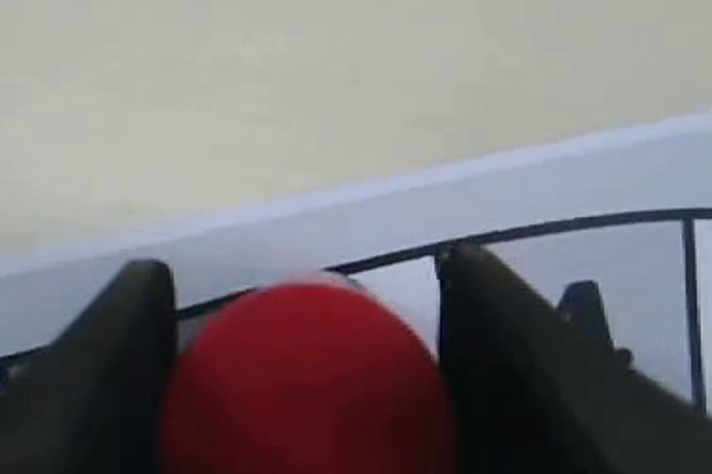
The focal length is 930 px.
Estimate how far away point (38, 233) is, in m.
0.197
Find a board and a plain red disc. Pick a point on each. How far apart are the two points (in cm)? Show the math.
Board: at (701, 242), depth: about 18.9 cm
Plain red disc: at (306, 450), depth: about 9.9 cm
Gap in the image plane: about 8.3 cm
Depth gap = 18.9 - 9.9 = 9.0 cm
Total distance = sqrt(gap in the image plane^2 + depth gap^2) = sqrt(8.3^2 + 9.0^2) = 12.2 cm
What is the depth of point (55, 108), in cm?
20.4
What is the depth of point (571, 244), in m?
0.190
